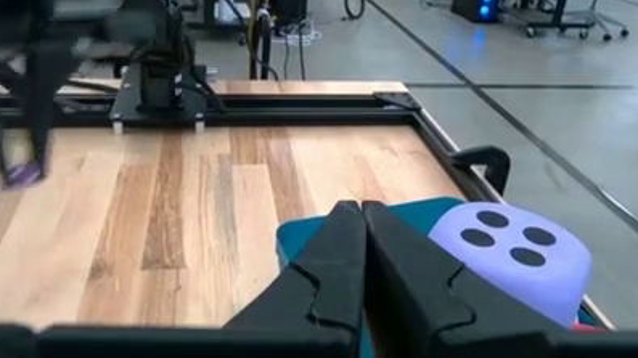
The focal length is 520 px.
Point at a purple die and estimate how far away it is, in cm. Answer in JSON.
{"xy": [523, 251], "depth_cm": 26.9}
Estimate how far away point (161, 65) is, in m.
0.688
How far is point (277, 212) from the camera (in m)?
0.560
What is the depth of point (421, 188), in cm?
62.8
